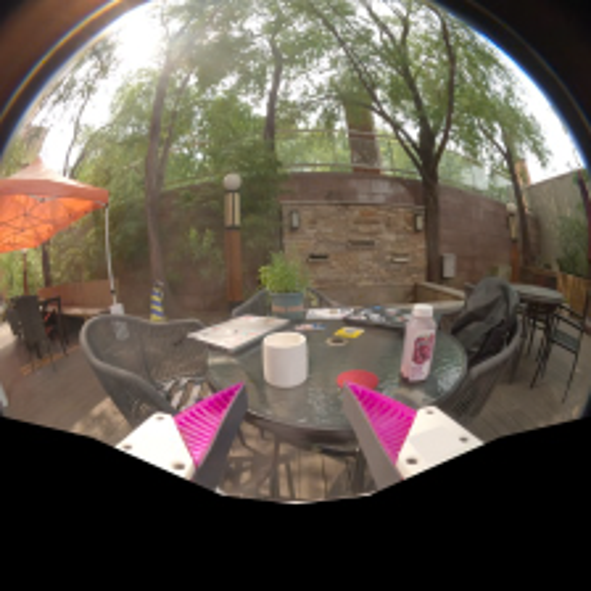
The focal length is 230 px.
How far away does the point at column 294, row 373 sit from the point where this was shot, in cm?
44.0
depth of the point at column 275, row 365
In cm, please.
43.5
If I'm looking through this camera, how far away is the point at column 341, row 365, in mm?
526
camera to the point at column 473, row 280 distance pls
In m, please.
3.479
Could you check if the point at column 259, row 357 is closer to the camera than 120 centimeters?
Yep.
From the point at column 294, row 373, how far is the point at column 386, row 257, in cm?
342.9
